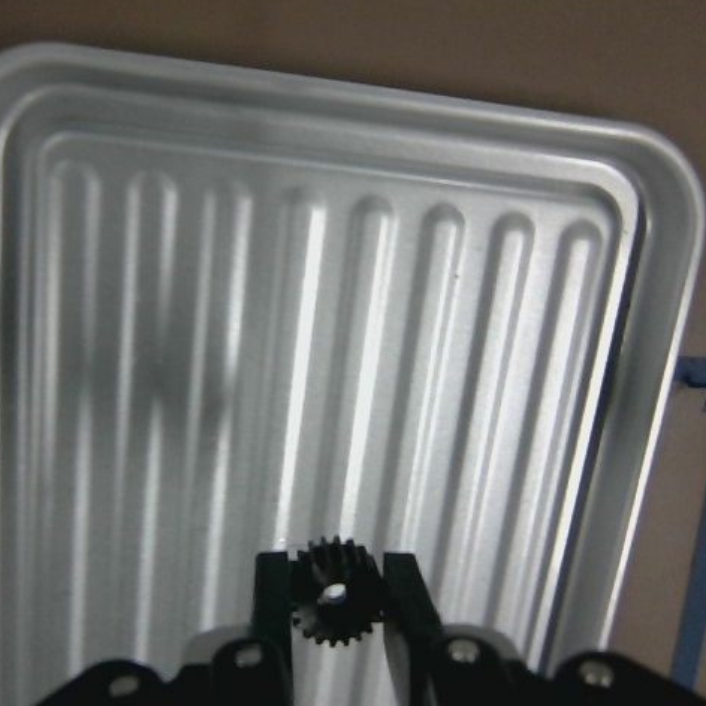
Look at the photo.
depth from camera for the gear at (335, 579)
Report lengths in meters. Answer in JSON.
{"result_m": 0.144}
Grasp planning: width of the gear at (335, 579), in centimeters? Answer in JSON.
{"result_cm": 1.8}
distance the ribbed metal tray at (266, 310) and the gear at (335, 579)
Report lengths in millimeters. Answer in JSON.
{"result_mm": 88}
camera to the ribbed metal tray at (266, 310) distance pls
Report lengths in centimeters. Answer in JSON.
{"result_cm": 20.8}
